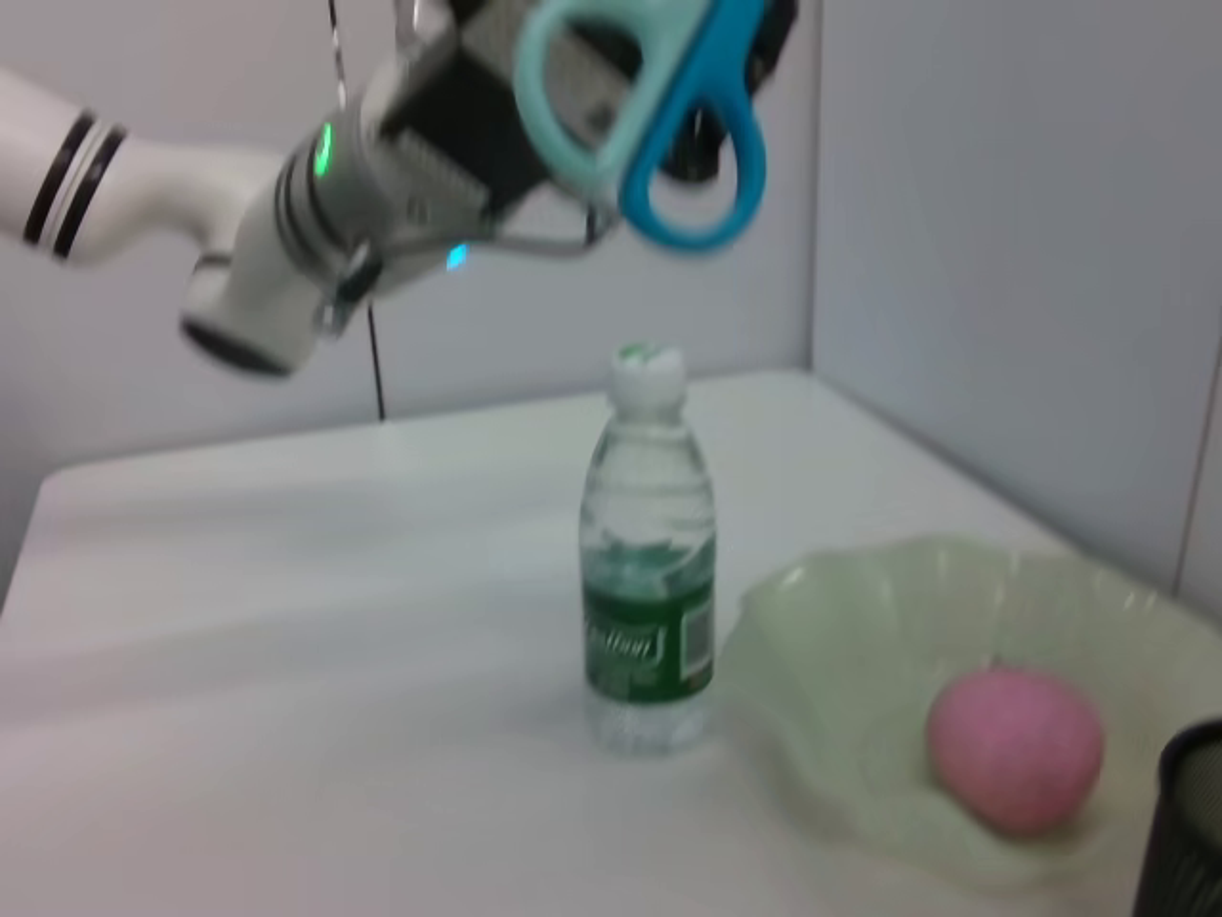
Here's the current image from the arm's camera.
Q: If the bottle at (x=646, y=507) rested centered on top of the white cap at (x=646, y=371), would it hide the white cap at (x=646, y=371) from a camera looking straight down?
A. no
B. yes
A: B
Q: Would a photo of the white cap at (x=646, y=371) taken from the same distance as one of the bottle at (x=646, y=507) show it larger?
A. yes
B. no
A: B
